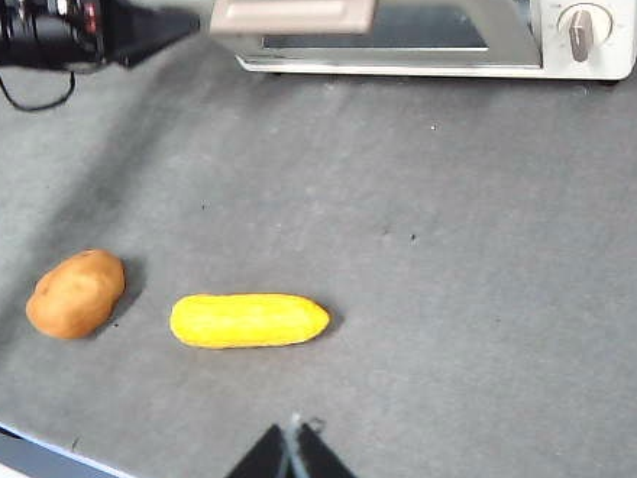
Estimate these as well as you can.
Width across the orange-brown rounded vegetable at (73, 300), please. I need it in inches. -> Best guess: 3.6 inches.
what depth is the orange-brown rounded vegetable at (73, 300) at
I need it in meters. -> About 0.568 meters from the camera.
